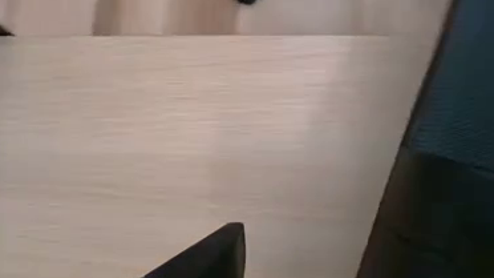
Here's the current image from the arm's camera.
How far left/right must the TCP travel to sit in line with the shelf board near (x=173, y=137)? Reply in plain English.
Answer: Measured left/right from the fingertips, the shelf board near (x=173, y=137) sits 2.8 inches to the left.
